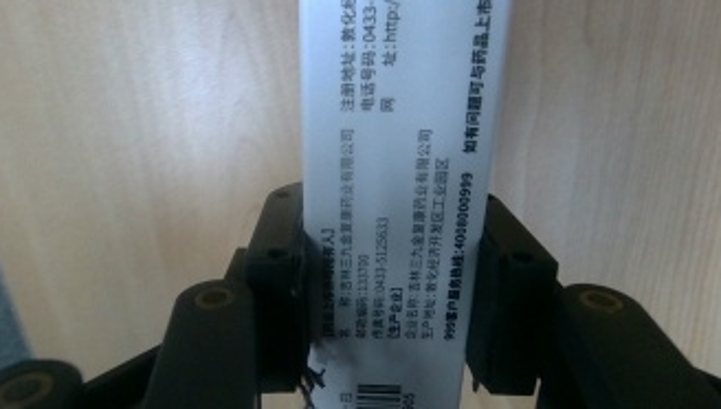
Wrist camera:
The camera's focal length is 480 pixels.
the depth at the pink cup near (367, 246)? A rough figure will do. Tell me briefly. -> I'd need a view that shows the pink cup, and this one doesn't.
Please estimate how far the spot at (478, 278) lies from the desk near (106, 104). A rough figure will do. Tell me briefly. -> The Euclidean distance from the spot at (478, 278) to the desk near (106, 104) measures 17 centimetres.
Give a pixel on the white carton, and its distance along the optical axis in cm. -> (405, 159), 8 centimetres
